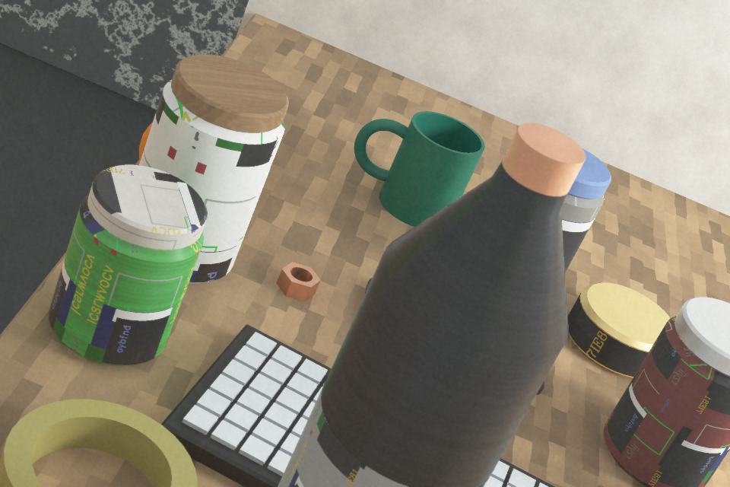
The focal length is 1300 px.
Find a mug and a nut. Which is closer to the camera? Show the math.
Mug: pixel (423, 163), depth ≈ 106.4 cm
Nut: pixel (298, 281), depth ≈ 93.4 cm
Comparison: 93.4 < 106.4
Answer: nut
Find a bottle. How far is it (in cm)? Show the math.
Location: (450, 335)
Endpoints: (369, 286), (549, 368)
Size in the image = sqrt((549 - 369)^2 + (368 - 286)^2) = 198 px
True size ≈ 8.4 cm
Distance from the camera = focal length * true size / size in the image = 1300 * 8.4 / 198 = 55.2 cm
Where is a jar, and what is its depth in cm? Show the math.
Location: (128, 265)
Endpoints: (99, 362), (158, 170)
Size in the image = sqrt((158 - 99)^2 + (362 - 170)^2) = 201 px
True size ≈ 12.3 cm
Distance from the camera = focal length * true size / size in the image = 1300 * 12.3 / 201 = 79.6 cm
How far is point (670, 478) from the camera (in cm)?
89.2
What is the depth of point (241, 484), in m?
0.76
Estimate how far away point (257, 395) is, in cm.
80.6
